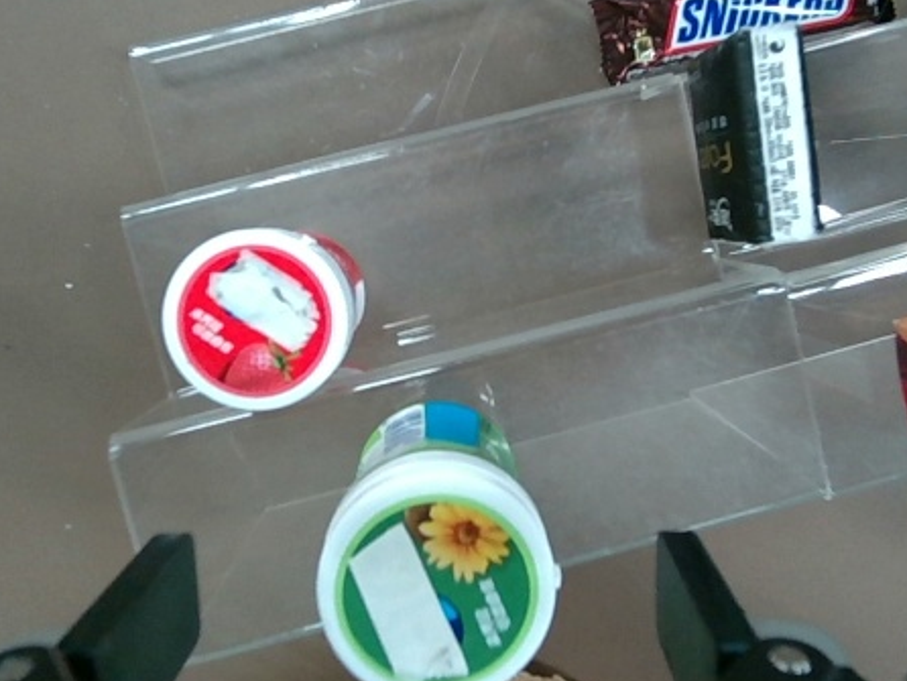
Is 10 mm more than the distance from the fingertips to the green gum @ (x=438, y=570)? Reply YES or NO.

NO

